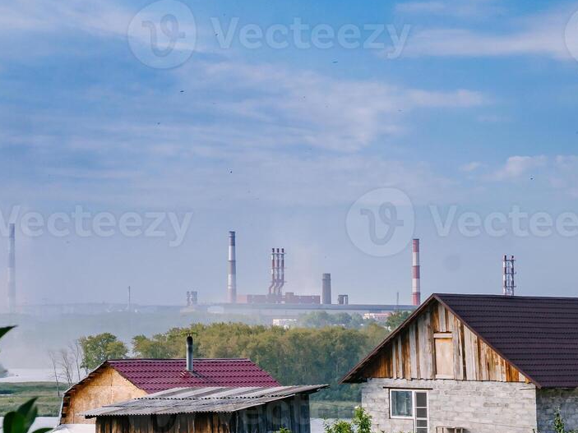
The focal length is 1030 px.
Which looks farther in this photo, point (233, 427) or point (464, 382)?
point (464, 382)

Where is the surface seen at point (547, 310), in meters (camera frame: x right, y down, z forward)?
(7.68, 2.83, 31.15)

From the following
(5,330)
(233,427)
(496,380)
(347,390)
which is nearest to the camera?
(5,330)

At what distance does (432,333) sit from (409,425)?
275 centimetres

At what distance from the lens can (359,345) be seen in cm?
7841

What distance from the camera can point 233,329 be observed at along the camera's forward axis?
75113 millimetres

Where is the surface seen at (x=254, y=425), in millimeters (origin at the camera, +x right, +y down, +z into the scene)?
(-616, 3722, 18238)

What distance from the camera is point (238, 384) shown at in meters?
30.0

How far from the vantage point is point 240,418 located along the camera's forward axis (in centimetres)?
1824

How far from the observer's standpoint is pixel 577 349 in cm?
2955

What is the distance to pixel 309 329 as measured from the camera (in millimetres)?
79250

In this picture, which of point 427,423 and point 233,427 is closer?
point 233,427

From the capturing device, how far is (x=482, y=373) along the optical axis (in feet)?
92.9

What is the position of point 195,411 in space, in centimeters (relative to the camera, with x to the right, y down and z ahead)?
(-167, 348, 1822)

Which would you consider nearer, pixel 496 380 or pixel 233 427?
pixel 233 427

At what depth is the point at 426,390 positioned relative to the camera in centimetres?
2967

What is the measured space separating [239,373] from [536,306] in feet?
29.7

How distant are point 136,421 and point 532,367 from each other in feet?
40.8

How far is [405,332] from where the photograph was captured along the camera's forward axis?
30.2m

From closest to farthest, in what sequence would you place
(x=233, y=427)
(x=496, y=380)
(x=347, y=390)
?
1. (x=233, y=427)
2. (x=496, y=380)
3. (x=347, y=390)

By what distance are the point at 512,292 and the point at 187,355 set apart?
53385mm

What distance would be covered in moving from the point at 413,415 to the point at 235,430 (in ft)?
41.6

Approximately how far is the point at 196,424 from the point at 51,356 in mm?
53658
